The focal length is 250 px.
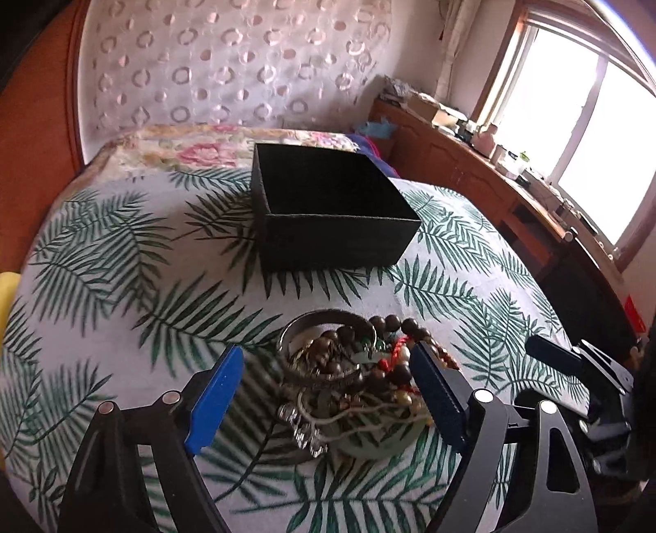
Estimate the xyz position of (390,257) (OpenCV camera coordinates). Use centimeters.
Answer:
(5.8, -2.0, 22.5)

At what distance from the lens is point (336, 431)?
0.421 ft

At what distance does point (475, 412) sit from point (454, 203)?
420 millimetres

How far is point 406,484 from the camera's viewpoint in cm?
11.4

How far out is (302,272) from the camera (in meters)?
0.204

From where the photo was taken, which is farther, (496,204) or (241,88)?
(241,88)

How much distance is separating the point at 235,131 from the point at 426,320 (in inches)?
50.69

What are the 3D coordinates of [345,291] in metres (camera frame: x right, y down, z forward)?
(0.014, 0.010, 0.203)

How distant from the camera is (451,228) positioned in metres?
0.329

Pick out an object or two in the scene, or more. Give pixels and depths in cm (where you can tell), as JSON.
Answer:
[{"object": "silver bangle", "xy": [323, 319]}, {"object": "open black box", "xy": [336, 241], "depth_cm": 18.5}, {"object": "leaf-print bedspread", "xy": [135, 295], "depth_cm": 14.8}, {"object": "wooden cabinet", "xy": [492, 192], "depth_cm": 110.3}]

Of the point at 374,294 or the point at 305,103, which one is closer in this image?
the point at 374,294

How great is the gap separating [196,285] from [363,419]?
149 mm

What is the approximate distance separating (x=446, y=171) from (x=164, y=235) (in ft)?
5.253

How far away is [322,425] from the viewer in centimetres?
12.7

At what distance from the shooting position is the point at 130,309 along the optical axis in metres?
0.140

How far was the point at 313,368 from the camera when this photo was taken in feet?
0.444

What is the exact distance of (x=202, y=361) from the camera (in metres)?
0.137

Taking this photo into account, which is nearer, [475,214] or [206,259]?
[206,259]
